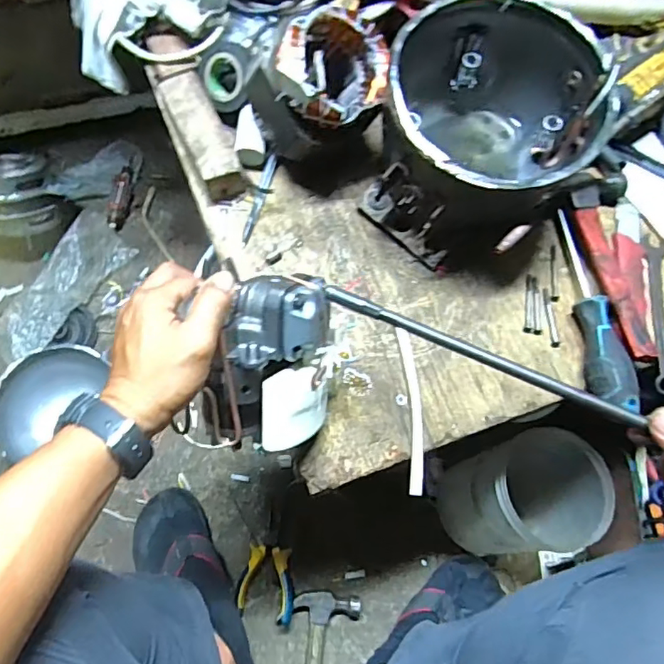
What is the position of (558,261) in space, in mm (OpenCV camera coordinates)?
(216, -66, 554)

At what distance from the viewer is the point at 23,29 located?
0.751 m

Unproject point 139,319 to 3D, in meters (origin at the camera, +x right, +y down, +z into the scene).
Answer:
(-0.132, -0.008, 0.373)

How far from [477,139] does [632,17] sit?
178 millimetres

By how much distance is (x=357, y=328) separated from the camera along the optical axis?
0.519 meters

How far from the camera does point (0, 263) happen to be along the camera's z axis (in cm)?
85.6

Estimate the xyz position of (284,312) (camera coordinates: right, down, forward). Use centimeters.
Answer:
(-3.5, -1.3, 39.6)

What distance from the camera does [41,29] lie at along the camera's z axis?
76.3 centimetres

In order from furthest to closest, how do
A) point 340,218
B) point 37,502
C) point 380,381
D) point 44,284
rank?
point 44,284 > point 340,218 > point 380,381 > point 37,502

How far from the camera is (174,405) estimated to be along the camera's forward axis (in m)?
0.362

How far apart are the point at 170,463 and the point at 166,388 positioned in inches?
18.22

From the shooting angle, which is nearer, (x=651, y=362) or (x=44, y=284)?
(x=651, y=362)

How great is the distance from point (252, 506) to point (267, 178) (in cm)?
44.9

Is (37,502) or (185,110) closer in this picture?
(37,502)

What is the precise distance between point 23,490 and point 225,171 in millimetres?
333

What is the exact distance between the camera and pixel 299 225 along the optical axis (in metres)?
0.550

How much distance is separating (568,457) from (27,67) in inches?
35.89

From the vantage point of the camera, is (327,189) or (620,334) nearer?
(620,334)

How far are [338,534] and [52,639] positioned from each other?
0.460m

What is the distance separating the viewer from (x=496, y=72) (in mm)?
550

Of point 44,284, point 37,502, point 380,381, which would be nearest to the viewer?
point 37,502

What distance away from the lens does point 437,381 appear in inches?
20.03

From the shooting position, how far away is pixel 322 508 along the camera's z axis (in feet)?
2.489
